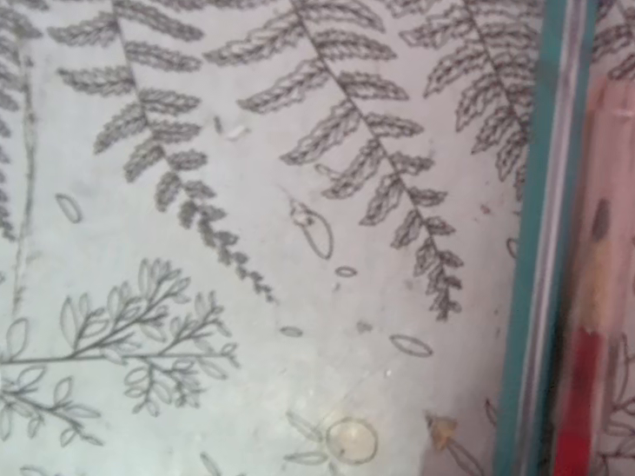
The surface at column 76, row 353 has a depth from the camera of 11.7 cm.
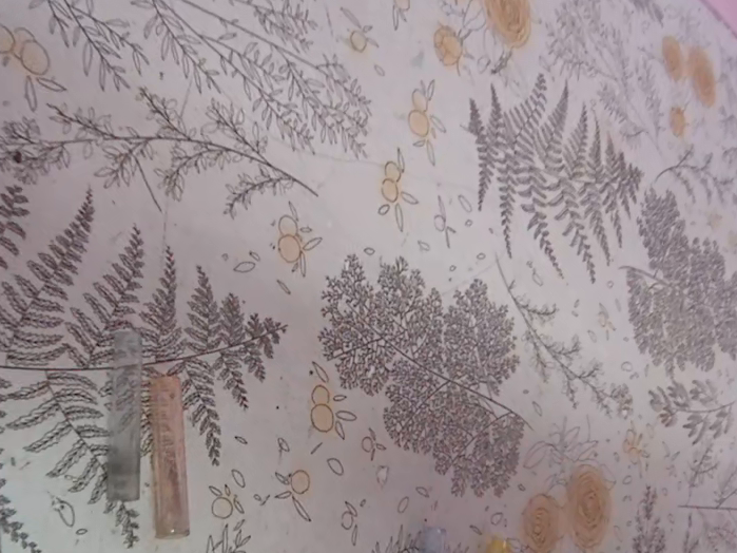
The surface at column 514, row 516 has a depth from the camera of 32.5 cm.
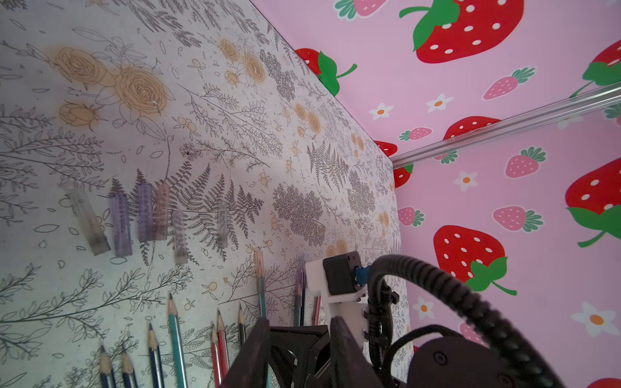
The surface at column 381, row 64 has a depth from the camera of 47.9 cm.
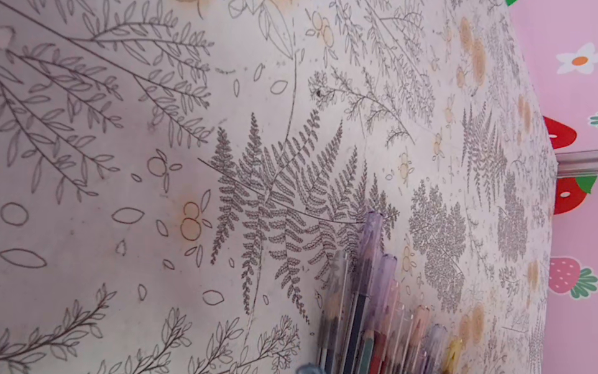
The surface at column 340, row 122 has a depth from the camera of 23.0 cm.
